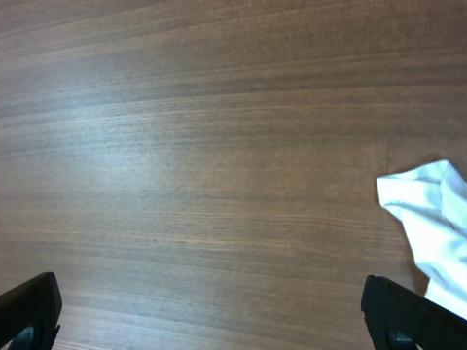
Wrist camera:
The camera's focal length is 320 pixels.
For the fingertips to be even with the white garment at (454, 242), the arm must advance 12 centimeters.
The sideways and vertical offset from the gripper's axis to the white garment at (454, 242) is 18 centimeters to the right and 7 centimeters down.
